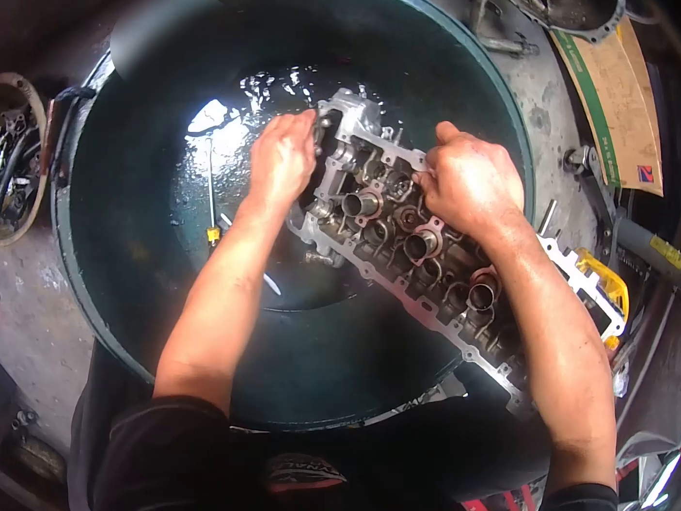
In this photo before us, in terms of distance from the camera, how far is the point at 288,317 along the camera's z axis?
0.588 metres

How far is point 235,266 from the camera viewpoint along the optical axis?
307 millimetres

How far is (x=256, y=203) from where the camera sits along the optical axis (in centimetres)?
34.2

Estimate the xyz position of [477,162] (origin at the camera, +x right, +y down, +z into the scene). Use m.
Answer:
(0.130, -0.086, 0.248)

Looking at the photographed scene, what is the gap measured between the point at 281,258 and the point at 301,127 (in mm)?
272

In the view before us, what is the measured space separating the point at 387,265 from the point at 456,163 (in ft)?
0.585

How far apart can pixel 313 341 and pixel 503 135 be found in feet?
1.469

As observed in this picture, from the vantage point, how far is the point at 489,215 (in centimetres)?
24.5

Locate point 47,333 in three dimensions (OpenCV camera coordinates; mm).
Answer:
(-745, 193, 470)

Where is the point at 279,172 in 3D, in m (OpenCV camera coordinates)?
(-0.068, -0.097, 0.332)

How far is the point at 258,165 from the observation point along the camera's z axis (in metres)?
0.353

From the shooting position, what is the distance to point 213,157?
1.453 feet

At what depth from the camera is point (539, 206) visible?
2.274 feet

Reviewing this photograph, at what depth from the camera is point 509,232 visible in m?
0.236

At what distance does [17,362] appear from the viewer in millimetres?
445

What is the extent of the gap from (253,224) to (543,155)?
2.472 ft

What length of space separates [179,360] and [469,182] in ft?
1.055
